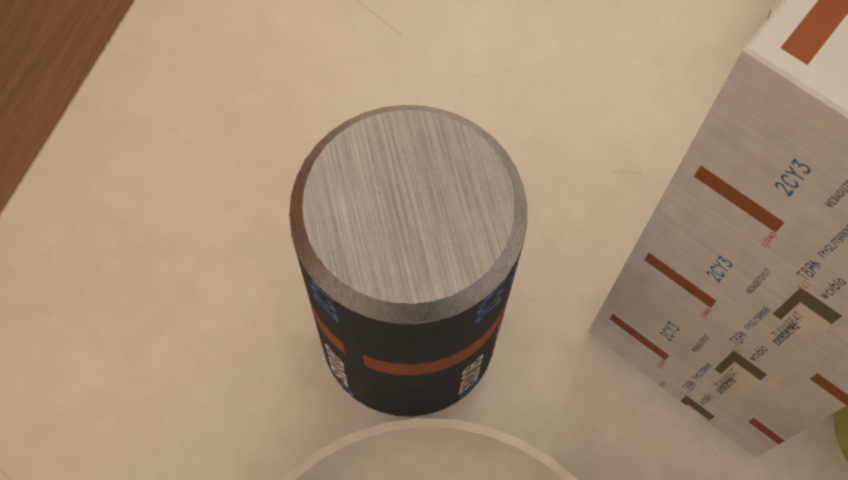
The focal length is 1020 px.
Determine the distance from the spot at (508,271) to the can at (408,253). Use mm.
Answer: 28 mm
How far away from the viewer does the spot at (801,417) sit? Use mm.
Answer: 324 mm
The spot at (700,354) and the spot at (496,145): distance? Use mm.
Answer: 108 mm
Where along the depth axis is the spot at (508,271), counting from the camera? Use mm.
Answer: 276 mm
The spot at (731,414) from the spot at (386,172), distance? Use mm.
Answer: 163 mm
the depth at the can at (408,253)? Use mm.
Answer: 273 mm
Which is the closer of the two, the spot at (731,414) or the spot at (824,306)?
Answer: the spot at (824,306)
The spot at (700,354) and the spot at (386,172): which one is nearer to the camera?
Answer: the spot at (386,172)
